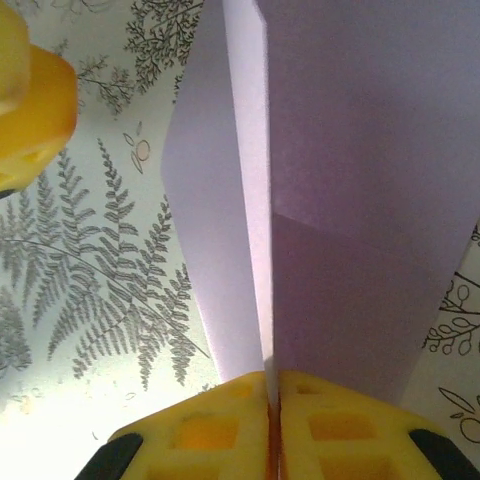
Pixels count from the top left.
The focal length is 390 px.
- Which way should you move, and how far in each direction, so you point directly at the folded layers near (376, 180)?
- Right by 1.0 inches, then up by 1.8 inches
- How far is the folded layers near (376, 180) in front of your fingers, counting only the direction they point?
- 0.8 inches
